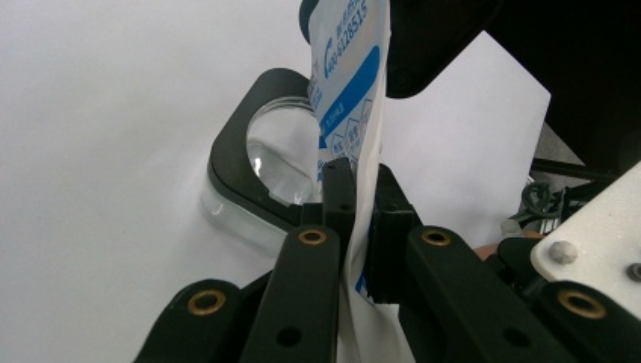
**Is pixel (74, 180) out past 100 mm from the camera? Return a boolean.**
True

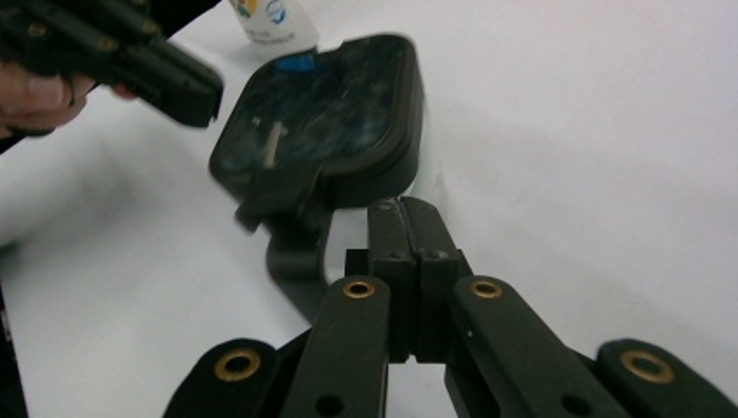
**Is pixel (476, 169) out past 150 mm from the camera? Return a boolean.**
True

